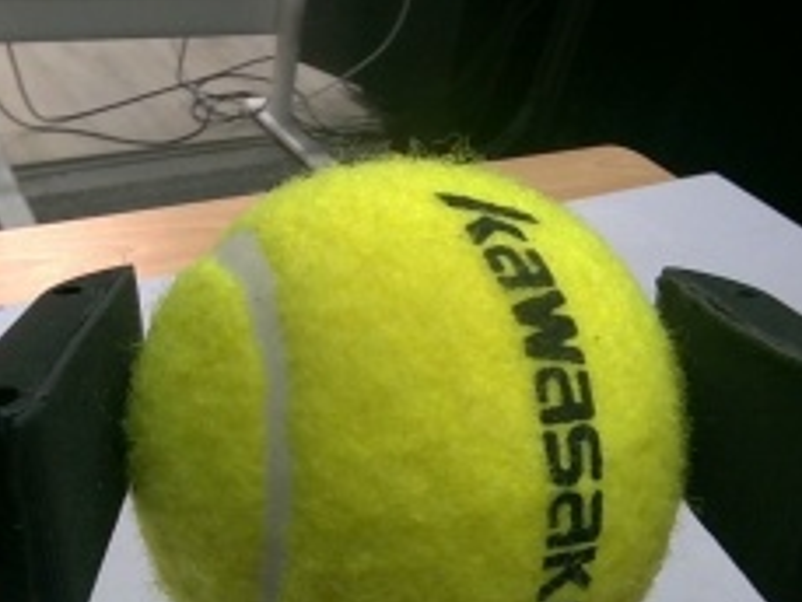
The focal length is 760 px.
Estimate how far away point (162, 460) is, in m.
0.090
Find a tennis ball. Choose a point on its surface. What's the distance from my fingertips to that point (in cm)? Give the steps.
Where the fingertips would meet: at (380, 352), depth ~ 10.8 cm
Tennis ball: at (404, 428), depth ~ 7.6 cm
Ahead = object depth - fingertip depth = 7.6 - 10.8 = -3.2 cm
Right of the fingertips ~ 0.1 cm
Down from the fingertips ~ 0.9 cm
Straight-line distance = sqrt(ahead**2 + right**2 + down**2) = sqrt((-3.2)**2 + 0.1**2 + 0.9**2) = 3.3 cm
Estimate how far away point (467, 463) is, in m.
0.076
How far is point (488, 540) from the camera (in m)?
0.077
